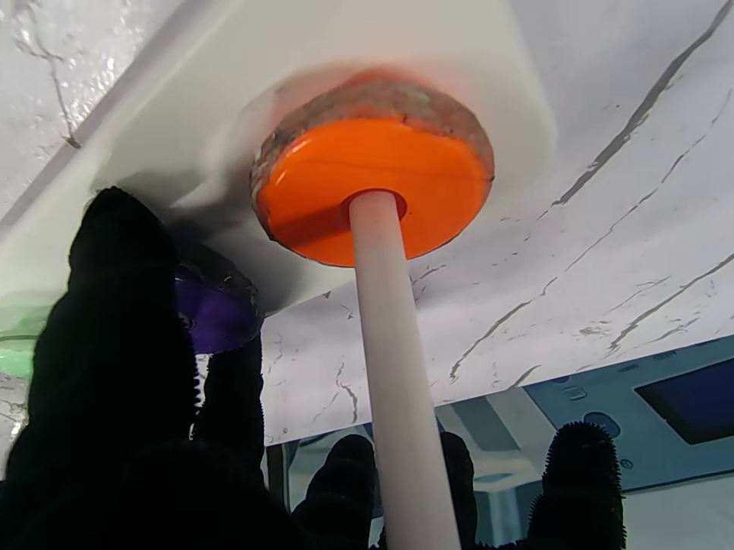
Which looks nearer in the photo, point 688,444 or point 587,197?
point 587,197

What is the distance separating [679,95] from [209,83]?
0.345 feet

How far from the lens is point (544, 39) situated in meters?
0.089

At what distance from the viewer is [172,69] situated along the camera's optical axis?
0.256ft

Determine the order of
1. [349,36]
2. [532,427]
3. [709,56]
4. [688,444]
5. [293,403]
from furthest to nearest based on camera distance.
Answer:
[532,427] > [688,444] > [293,403] > [709,56] > [349,36]

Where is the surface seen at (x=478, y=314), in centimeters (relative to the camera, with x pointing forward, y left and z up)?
(19.4, -4.9, -1.8)

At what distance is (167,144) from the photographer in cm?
9.0

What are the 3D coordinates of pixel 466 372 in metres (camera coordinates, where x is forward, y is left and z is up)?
(0.261, -0.060, -0.060)

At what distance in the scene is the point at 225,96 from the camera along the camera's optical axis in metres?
0.082

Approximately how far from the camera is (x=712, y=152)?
12.1cm

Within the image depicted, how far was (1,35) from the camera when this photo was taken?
7.5cm

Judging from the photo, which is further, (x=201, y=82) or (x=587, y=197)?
(x=587, y=197)

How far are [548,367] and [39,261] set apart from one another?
10.20 inches

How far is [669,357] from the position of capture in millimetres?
423

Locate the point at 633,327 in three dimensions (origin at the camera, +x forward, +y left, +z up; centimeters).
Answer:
(21.8, -13.0, -2.6)

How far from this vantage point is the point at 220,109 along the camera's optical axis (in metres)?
0.084

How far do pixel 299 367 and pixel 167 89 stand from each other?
0.182 m

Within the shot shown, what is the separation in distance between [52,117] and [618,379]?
0.493 metres

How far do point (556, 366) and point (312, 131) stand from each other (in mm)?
236

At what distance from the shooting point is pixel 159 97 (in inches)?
3.19

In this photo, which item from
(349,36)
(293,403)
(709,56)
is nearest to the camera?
(349,36)

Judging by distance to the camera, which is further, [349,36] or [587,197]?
[587,197]
